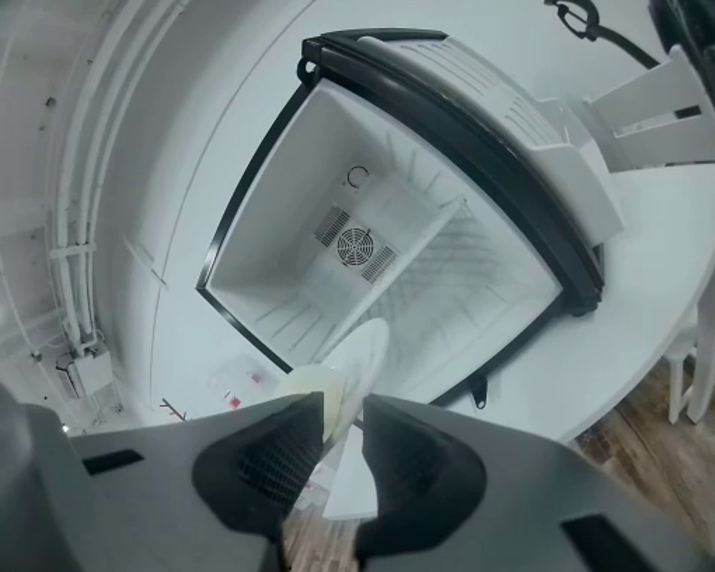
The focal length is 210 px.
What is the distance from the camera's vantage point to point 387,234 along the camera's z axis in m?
0.445

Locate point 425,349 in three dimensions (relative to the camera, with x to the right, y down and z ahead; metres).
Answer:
(0.139, 0.129, 0.413)

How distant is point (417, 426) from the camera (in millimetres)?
71

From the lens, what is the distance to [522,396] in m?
0.218

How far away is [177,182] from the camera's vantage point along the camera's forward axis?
0.998 meters

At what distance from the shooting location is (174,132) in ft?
2.991

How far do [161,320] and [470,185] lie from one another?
6.933 ft

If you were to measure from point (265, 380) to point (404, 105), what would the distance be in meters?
1.449

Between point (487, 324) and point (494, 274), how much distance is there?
12.5 cm

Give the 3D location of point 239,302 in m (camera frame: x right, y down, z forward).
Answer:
(-0.213, 0.029, 0.348)

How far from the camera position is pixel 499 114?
18.3 cm

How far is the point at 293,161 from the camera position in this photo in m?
0.281

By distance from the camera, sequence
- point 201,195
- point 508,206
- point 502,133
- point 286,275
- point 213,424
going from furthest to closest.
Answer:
point 201,195 → point 286,275 → point 508,206 → point 502,133 → point 213,424

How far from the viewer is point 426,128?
18.8cm

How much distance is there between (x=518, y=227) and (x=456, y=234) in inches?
8.07

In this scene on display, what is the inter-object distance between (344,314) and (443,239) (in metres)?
0.286

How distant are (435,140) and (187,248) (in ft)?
4.806

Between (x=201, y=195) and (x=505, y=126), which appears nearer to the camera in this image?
(x=505, y=126)

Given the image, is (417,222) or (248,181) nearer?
(248,181)

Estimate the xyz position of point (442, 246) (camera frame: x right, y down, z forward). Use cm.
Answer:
(17.8, -8.4, 42.8)

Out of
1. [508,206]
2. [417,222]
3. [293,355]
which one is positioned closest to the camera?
[508,206]

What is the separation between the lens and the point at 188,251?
1099 mm
